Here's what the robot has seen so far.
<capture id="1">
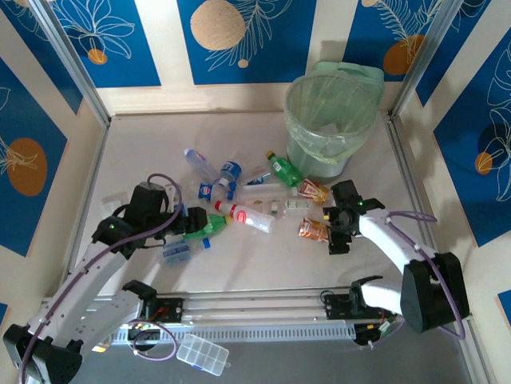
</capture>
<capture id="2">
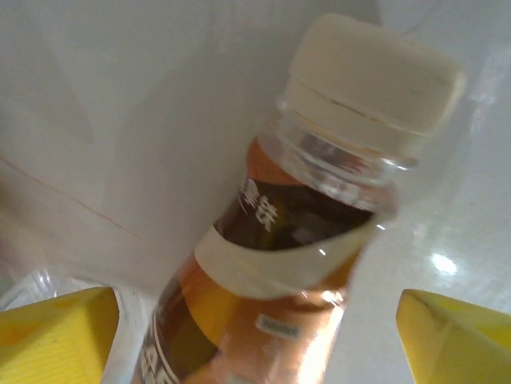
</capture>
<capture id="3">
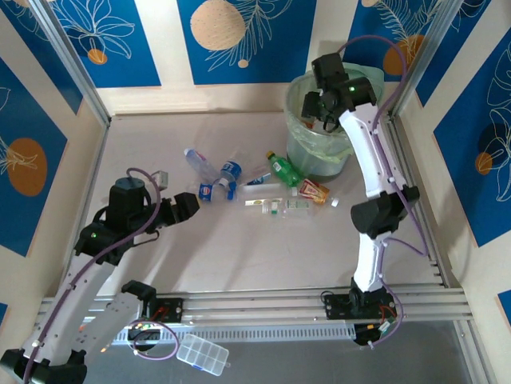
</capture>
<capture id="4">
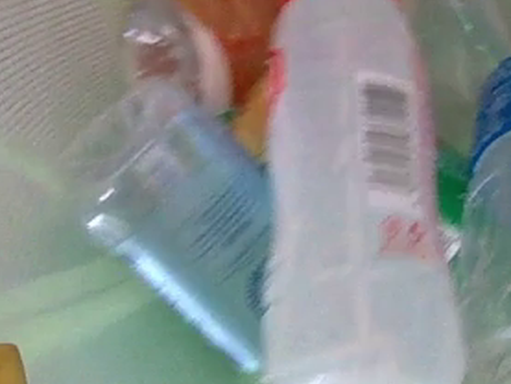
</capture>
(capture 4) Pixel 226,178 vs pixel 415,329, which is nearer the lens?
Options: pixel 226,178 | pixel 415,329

pixel 415,329

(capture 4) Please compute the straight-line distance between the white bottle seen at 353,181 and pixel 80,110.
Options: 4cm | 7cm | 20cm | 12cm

12cm

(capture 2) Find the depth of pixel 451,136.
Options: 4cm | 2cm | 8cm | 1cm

8cm

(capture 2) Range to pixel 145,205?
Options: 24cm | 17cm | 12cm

12cm

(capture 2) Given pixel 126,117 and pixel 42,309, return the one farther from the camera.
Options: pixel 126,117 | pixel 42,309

pixel 126,117

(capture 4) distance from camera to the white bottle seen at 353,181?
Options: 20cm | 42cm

20cm

